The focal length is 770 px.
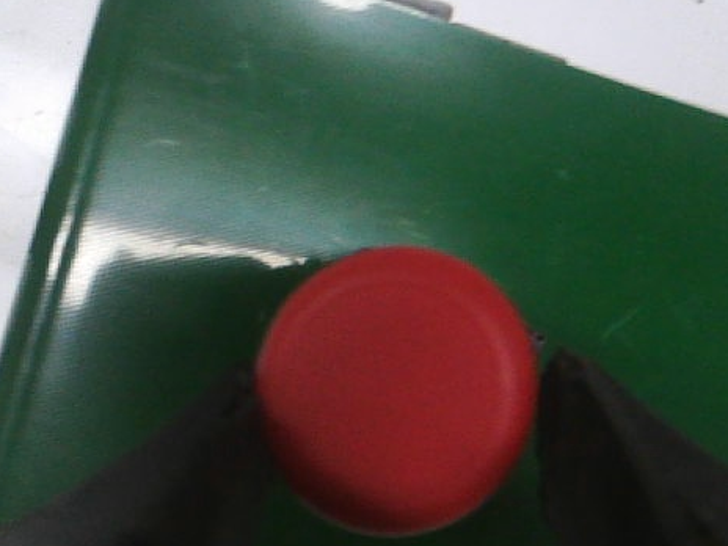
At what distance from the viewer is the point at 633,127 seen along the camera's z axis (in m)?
0.195

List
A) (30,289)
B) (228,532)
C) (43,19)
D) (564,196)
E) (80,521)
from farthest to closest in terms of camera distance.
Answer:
(43,19) > (564,196) > (30,289) > (228,532) > (80,521)

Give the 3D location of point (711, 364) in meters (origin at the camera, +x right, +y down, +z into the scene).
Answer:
(0.091, 0.024, 0.198)

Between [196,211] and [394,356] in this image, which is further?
[196,211]

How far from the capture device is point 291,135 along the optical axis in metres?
0.179

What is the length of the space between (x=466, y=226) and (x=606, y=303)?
0.137 feet

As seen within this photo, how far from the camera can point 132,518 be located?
78mm

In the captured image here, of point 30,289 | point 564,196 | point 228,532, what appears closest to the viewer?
point 228,532

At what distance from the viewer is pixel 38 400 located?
16.8 cm

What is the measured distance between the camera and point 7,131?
23.4cm

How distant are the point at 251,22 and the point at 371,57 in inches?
1.13

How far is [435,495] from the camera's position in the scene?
11.0 cm

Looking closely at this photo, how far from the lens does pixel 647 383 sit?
19.5 cm

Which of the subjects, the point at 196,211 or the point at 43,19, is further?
the point at 43,19

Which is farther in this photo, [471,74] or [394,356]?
[471,74]

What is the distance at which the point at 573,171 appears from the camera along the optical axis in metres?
0.192

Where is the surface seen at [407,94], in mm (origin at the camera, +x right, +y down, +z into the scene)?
(10, -43, 185)

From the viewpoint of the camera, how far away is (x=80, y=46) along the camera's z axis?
239 mm

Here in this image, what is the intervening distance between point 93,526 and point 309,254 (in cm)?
10.8

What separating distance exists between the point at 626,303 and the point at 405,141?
70 millimetres

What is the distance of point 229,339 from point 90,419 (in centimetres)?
3.3

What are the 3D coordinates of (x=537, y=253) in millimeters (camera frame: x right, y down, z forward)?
(43, -5, 190)

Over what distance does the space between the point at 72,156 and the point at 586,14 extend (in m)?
0.187
